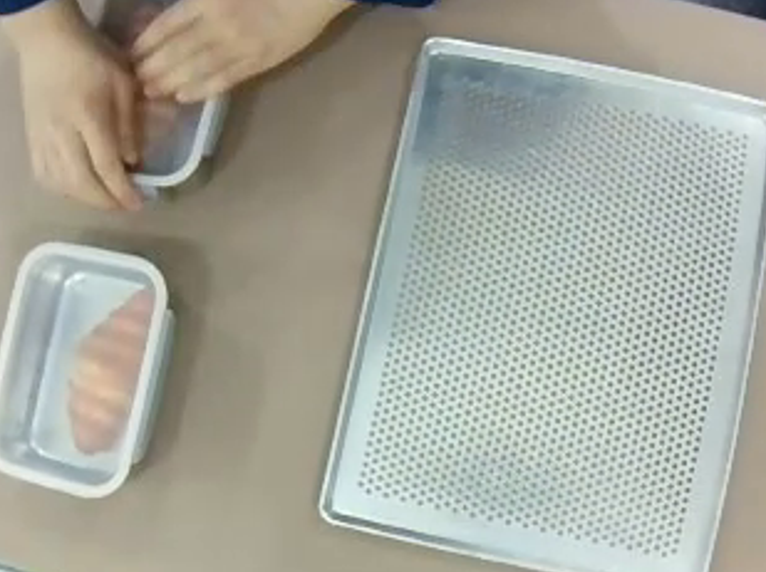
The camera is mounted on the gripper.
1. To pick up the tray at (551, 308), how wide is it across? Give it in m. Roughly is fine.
0.31 m
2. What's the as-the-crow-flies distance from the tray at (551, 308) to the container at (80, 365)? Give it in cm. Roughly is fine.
38 cm
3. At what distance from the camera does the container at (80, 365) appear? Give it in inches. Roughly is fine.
27 in
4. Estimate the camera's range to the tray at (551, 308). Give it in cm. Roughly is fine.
69 cm
